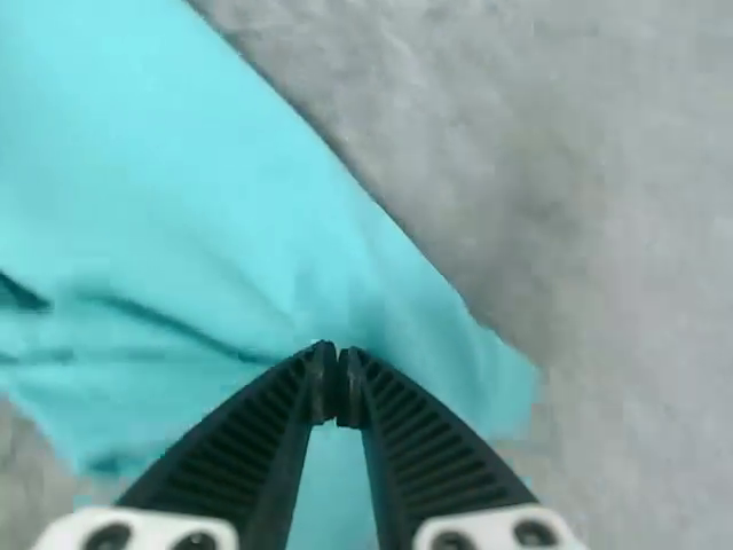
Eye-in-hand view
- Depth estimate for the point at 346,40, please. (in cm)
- I'd say 19 centimeters.
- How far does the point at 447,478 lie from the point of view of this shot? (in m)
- Roughly 0.09 meters from the viewpoint.
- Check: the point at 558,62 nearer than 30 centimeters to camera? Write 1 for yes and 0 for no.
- 1
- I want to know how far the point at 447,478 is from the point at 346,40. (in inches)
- I get 6 inches.
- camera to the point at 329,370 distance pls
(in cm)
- Approximately 13 centimeters.
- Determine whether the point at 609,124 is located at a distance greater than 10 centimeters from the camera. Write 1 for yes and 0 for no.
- 1
